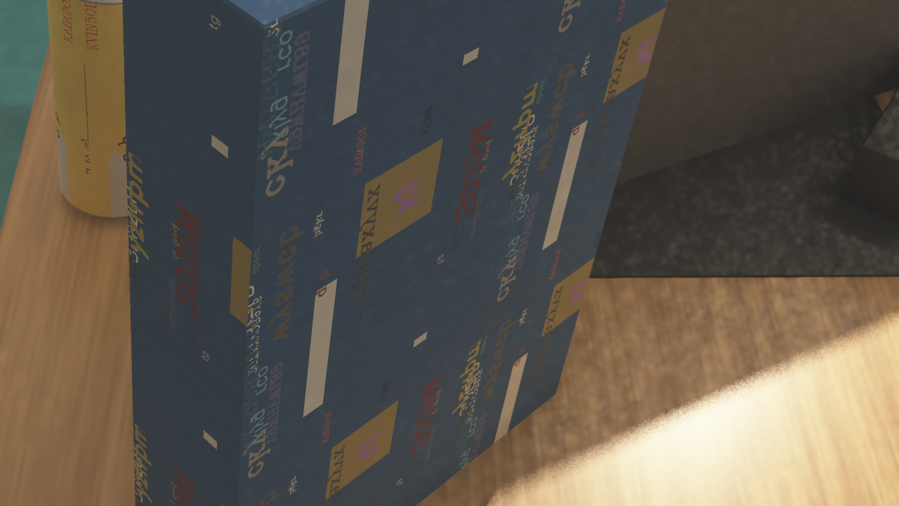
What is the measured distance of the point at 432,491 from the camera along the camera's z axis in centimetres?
61.5

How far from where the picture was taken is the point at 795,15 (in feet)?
2.51

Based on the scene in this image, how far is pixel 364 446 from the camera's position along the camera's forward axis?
21.06 inches

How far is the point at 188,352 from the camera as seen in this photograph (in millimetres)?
456

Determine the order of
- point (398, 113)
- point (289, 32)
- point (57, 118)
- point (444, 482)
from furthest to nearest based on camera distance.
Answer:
point (57, 118) → point (444, 482) → point (398, 113) → point (289, 32)

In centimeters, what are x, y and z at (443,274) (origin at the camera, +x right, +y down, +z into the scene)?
(-0.2, 0.7, 50.3)

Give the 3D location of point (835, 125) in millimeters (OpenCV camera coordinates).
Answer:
(225, -74, 843)

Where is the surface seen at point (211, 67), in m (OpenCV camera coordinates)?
(-0.061, -0.048, 0.373)

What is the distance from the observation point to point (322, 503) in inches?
21.07

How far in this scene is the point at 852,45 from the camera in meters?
0.82

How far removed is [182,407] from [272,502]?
51 mm

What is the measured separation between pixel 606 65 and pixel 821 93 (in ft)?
1.19

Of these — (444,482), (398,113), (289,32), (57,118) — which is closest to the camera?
(289,32)

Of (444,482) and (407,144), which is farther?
(444,482)

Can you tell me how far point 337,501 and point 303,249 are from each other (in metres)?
0.15

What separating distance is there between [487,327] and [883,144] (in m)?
0.31

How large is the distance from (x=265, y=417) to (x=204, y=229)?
7.8 cm

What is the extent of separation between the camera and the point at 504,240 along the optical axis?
526 millimetres

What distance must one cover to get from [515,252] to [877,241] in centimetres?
31.0

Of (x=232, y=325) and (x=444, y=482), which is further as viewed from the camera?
(x=444, y=482)

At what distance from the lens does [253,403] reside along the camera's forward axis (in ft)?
1.48

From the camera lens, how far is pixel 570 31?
472 mm

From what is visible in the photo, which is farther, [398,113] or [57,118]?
[57,118]
